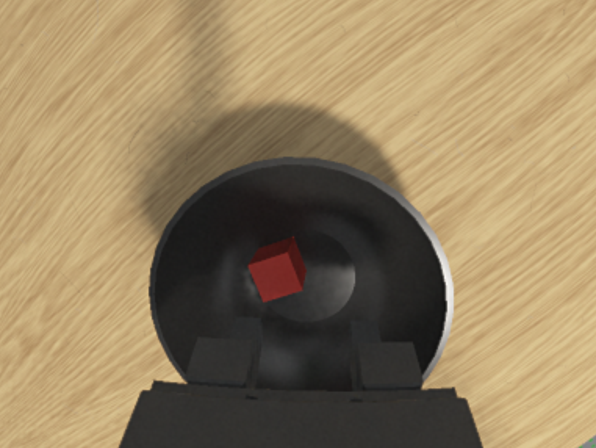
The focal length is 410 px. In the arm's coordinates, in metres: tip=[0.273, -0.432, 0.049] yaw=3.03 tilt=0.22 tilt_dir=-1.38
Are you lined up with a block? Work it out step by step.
Block: at (277, 270)
Spot straight below the gripper: (312, 284)
Offset right in the image: about -0.015 m
Offset up in the image: about 0.017 m
Image right, in the arm's axes = (cos(yaw), sin(yaw)) = (cos(3.03), sin(3.03)) = (-0.994, 0.111)
Image up, in the arm's axes = (-sin(yaw), cos(yaw)) = (-0.111, -0.994)
Move = offset right * image right + offset up * image up = -0.015 * (-0.994, 0.111) + 0.017 * (-0.111, -0.994) = (0.013, -0.019) m
New position = tip + move = (0.273, -0.432) + (0.013, -0.019) = (0.286, -0.451) m
Length of the move = sqrt(0.013^2 + (-0.019)^2) = 0.023 m
Lined up (within 0.02 m)? 0.023 >= 0.02, so no
